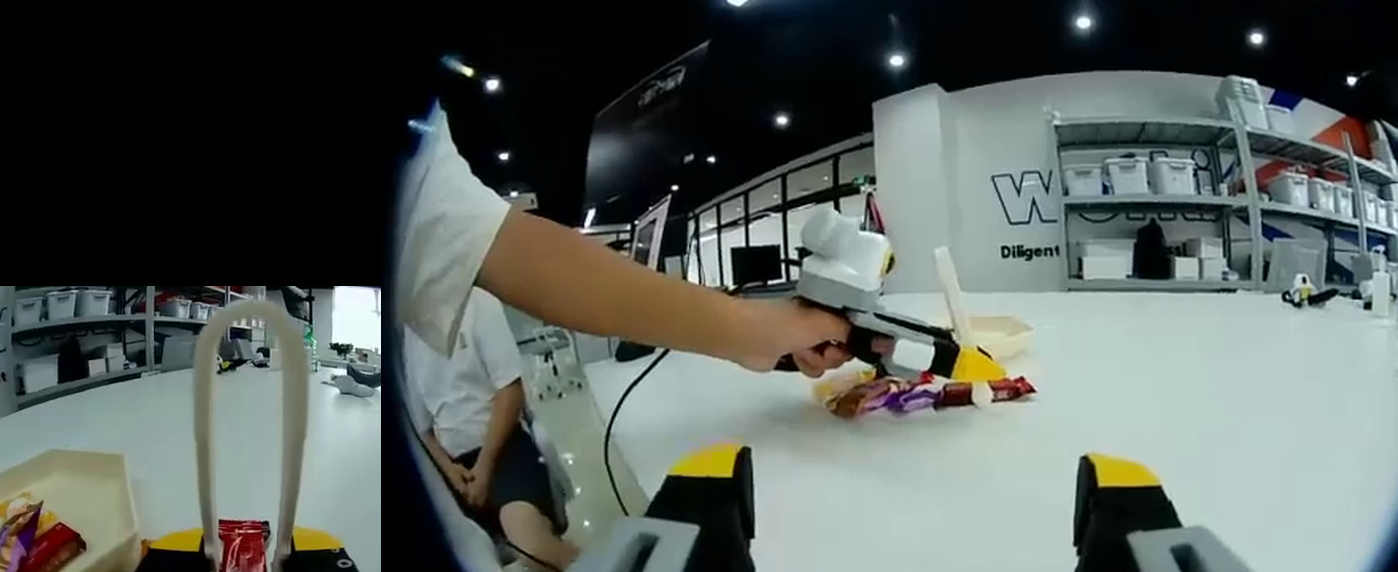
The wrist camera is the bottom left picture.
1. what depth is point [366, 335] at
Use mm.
approx. 3740 mm
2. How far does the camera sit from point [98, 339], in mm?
approx. 2406 mm
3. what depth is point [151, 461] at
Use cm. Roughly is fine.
approx. 28 cm
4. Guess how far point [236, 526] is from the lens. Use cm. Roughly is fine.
approx. 14 cm
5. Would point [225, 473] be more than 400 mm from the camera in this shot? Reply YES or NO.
NO
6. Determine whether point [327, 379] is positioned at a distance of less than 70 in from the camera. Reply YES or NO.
YES
